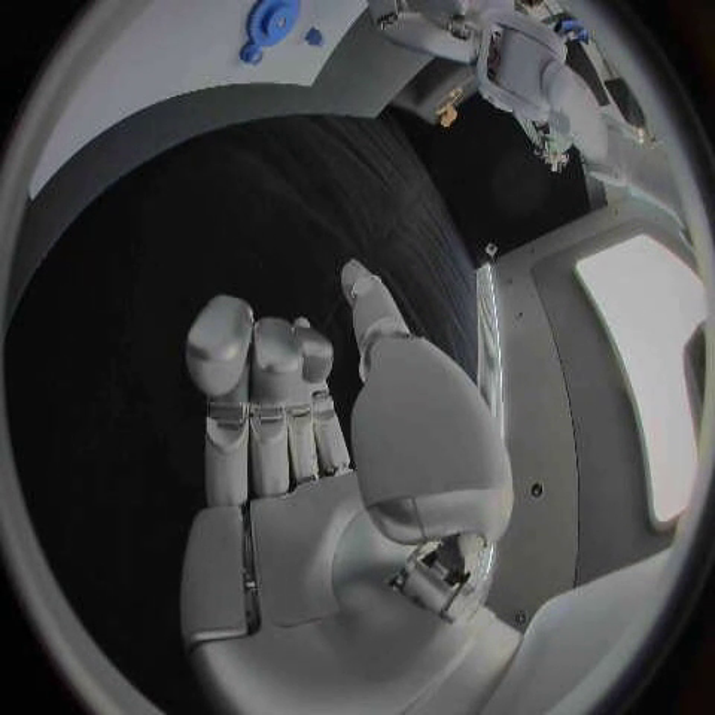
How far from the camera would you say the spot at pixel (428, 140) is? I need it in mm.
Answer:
1741
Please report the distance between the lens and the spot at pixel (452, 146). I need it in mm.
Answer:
1653
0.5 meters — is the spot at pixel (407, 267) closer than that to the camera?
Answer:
No.
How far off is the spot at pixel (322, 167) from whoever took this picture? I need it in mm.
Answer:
816
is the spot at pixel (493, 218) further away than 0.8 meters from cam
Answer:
Yes.
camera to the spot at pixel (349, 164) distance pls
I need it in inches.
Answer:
37.8
